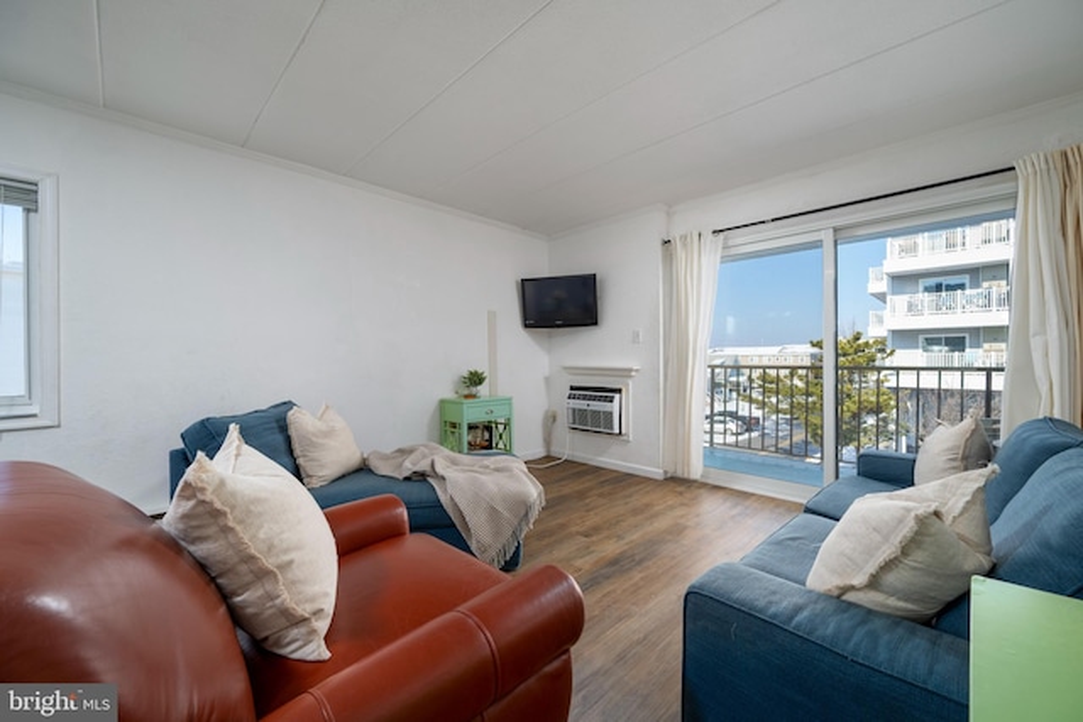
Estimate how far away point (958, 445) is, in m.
1.727
